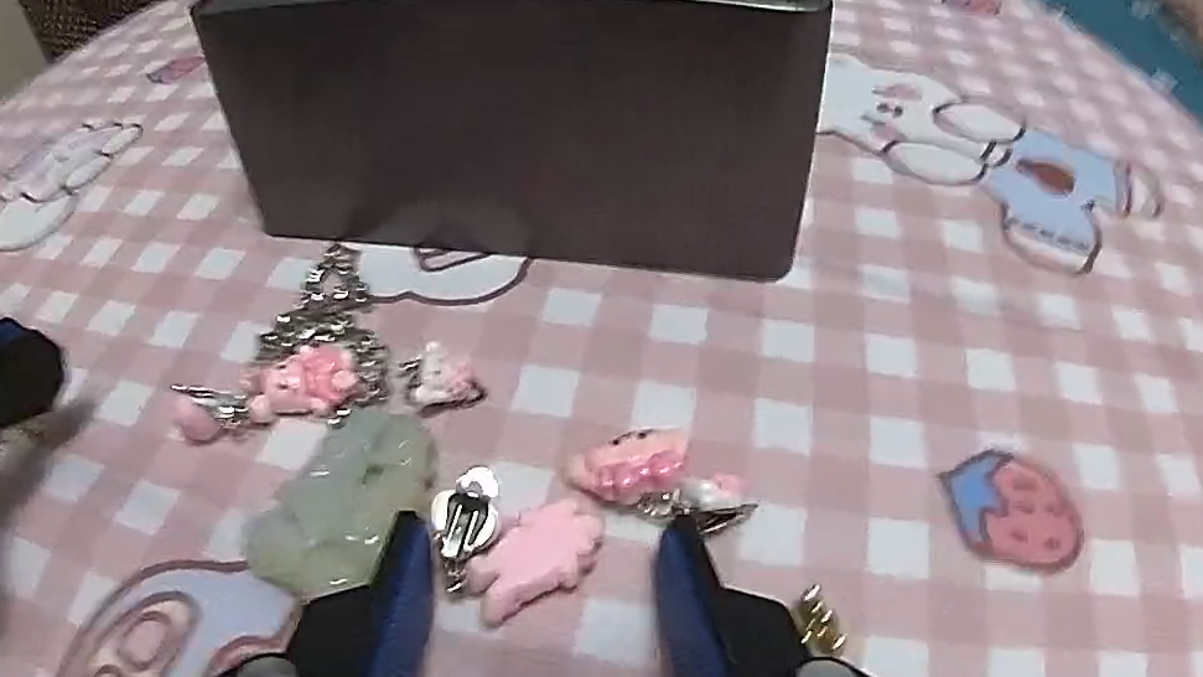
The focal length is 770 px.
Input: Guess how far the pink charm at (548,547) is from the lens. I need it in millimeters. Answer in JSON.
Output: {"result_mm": 126}
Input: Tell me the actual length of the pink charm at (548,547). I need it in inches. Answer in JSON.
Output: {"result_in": 1.0}
